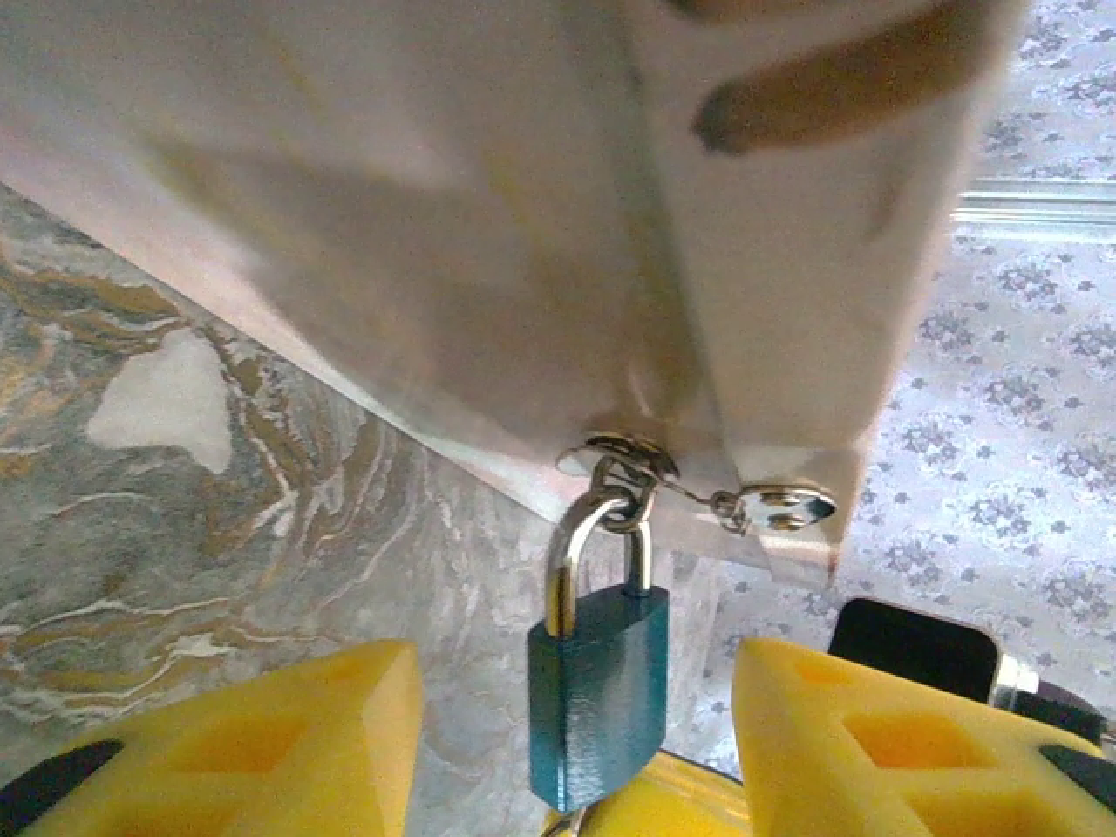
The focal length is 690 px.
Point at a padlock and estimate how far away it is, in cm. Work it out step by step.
Position in the image: (598, 646)
Endpoints: (597, 489), (597, 799)
Apparent span = 799 - 489 = 310 px
Physical span ~ 4.3 cm
Depth = focal length * physical span / apparent span = 690 * 4.3 / 310 = 9.6 cm
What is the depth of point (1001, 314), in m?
0.662
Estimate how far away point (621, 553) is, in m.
0.300
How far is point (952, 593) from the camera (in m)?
0.616
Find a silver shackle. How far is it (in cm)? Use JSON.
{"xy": [611, 501], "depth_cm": 9.5}
